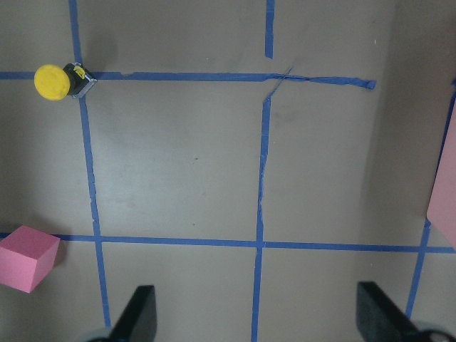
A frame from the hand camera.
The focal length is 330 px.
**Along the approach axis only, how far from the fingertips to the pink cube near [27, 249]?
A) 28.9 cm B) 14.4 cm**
A)

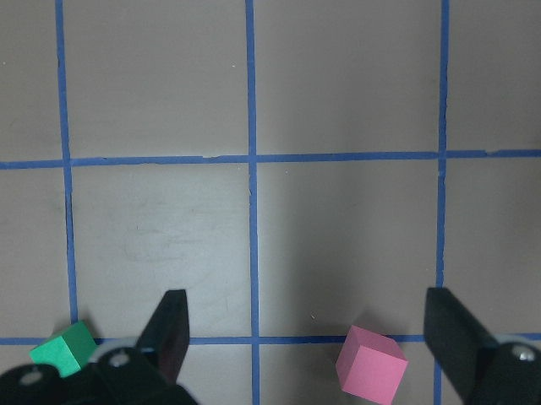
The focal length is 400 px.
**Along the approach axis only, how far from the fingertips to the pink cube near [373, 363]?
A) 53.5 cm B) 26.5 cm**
B)

